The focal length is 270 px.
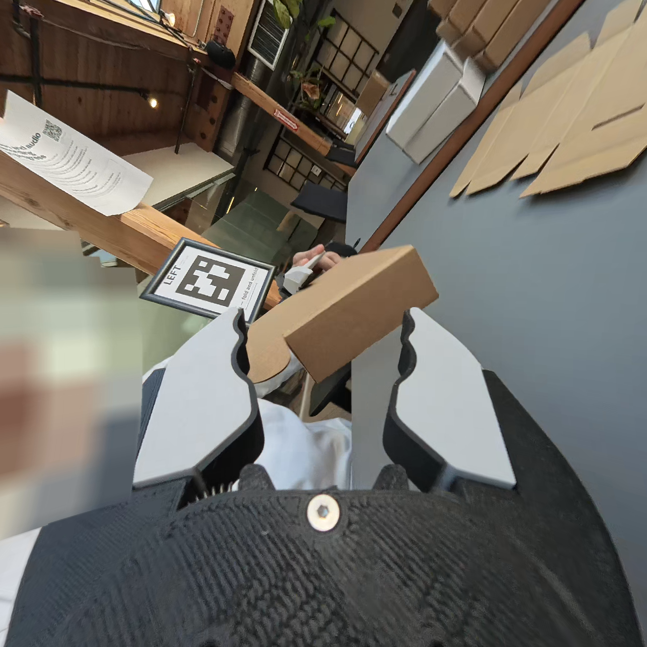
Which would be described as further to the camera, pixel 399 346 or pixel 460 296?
pixel 399 346

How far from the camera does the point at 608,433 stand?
0.539 feet

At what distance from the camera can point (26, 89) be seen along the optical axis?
235.9 centimetres

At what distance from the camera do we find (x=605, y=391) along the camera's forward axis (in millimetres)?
175

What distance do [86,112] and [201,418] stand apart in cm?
458.6

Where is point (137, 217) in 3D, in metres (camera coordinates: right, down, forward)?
(-0.663, -0.378, 0.967)

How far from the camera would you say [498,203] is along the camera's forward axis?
1.193 ft

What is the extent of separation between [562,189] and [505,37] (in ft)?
1.440

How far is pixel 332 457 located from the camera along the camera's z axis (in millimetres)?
416

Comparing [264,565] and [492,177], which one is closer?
[264,565]

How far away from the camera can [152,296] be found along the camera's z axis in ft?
2.389

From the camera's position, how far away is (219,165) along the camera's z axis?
4.974m

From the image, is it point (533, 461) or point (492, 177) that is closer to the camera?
point (533, 461)

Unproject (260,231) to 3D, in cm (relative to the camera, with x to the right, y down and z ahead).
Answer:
(-108.6, -159.3, 469.3)

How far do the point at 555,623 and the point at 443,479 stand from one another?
2.5cm

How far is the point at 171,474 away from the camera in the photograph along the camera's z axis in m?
0.060

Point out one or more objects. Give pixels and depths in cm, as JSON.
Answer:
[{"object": "box", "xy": [357, 308], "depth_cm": 17.4}, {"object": "paper sheet", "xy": [70, 157], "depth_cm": 92.3}, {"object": "framed marker card", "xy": [210, 280], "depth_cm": 79.8}, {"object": "grey table", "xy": [525, 315], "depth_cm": 25.0}]

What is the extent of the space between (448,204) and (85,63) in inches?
164.95
